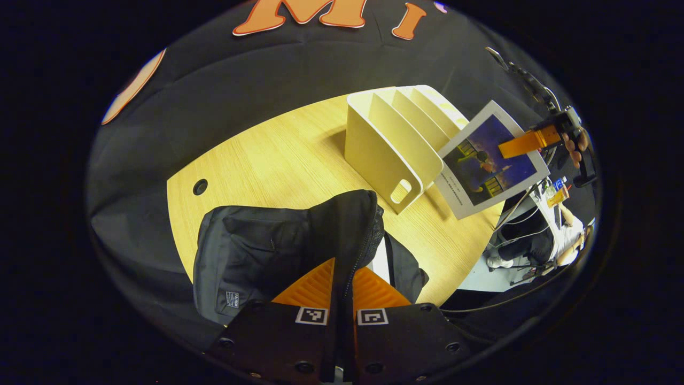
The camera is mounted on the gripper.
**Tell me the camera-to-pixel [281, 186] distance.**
About 381 millimetres

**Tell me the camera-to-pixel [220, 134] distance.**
About 407 millimetres

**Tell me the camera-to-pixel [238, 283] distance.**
About 243 millimetres

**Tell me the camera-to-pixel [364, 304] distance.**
About 78 millimetres

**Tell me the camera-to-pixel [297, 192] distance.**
About 375 millimetres

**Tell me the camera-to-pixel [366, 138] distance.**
About 299 millimetres

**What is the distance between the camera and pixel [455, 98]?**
About 703 millimetres

